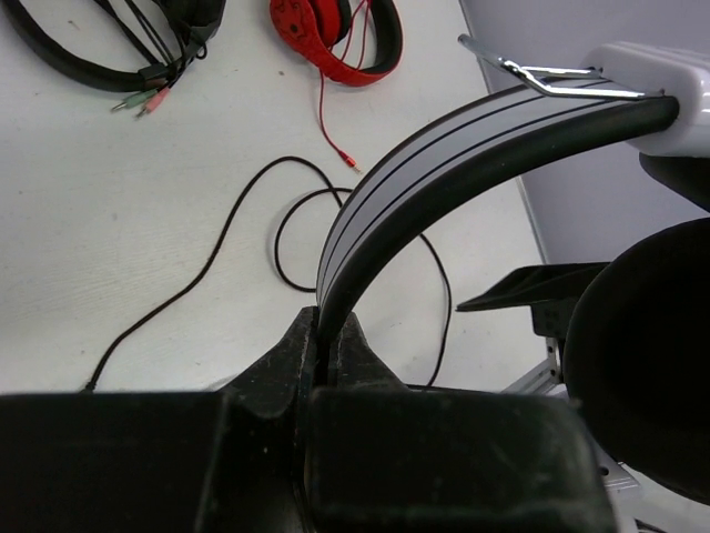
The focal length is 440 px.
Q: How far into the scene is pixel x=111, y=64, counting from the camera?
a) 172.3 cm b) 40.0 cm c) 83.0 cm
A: b
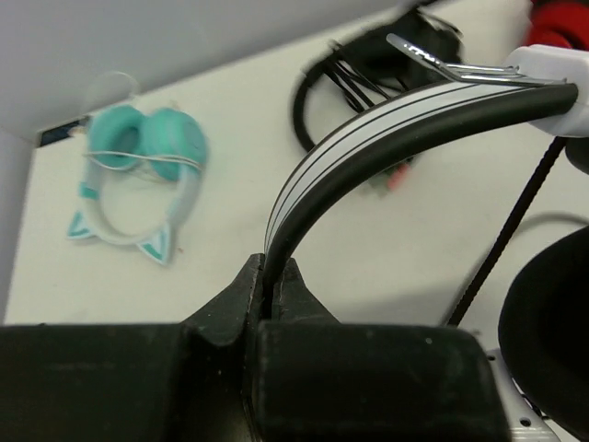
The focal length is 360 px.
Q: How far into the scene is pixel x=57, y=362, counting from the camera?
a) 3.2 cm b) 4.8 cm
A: a
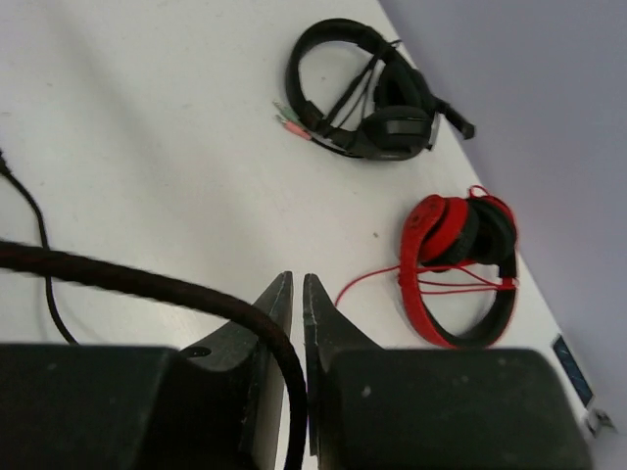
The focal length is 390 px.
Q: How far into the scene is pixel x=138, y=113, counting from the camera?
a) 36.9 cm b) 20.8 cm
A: a
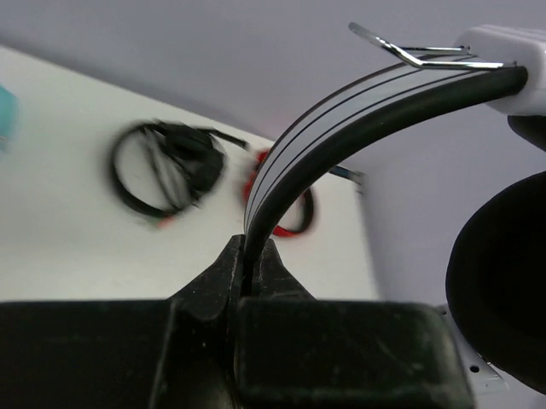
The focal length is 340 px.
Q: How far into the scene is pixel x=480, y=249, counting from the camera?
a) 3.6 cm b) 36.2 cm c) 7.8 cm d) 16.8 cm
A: d
